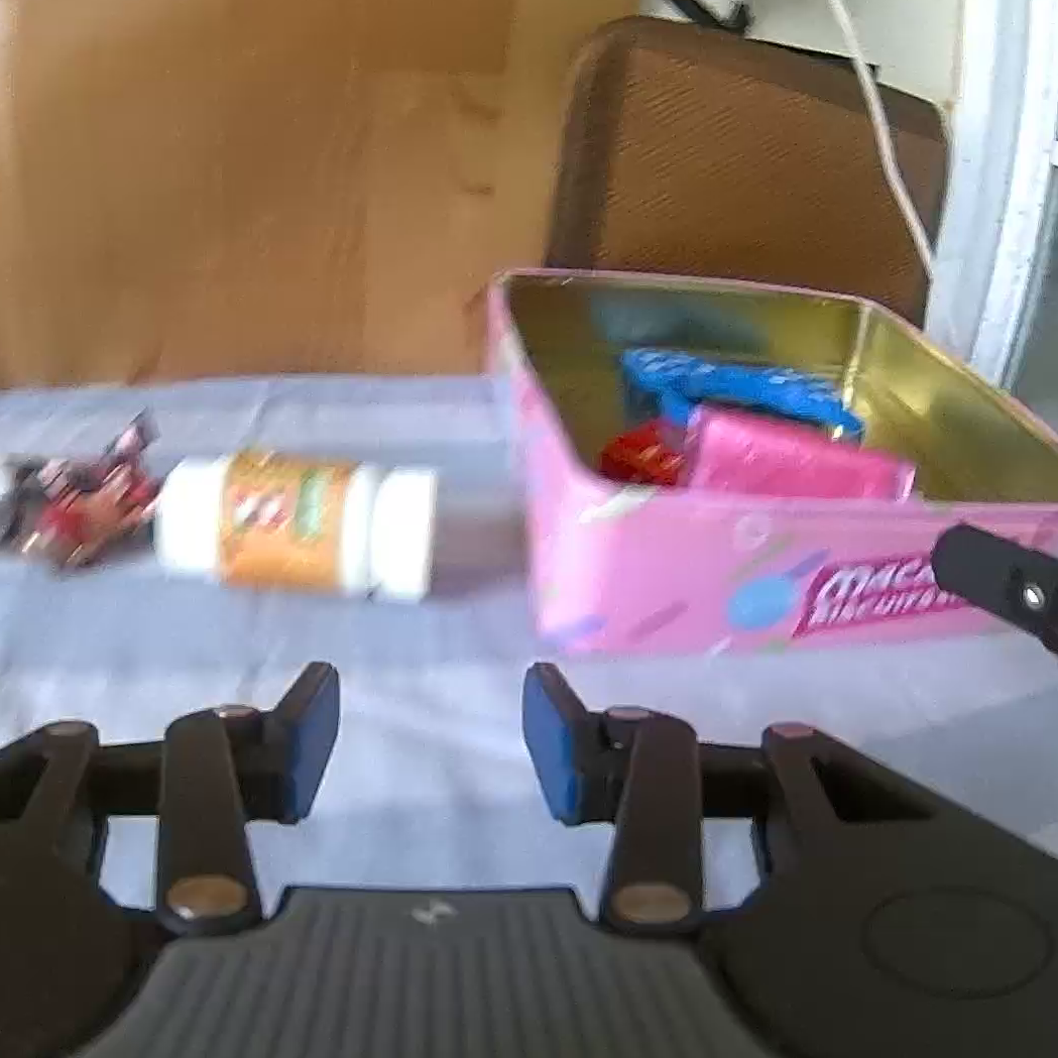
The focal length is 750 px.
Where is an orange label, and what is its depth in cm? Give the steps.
Position in the image: (280, 504)
Endpoints: (275, 585), (292, 457)
Size in the image = √((292 - 275)² + (585 - 457)²) = 129 px
Actual size ≈ 4.9 cm
Distance = focal length · actual size / size in the image = 750 · 4.9 / 129 = 28.5 cm
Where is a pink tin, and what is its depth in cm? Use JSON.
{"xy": [633, 568], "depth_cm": 24.9}
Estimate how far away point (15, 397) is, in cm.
47.3
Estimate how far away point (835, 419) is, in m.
0.416
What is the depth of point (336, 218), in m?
0.470
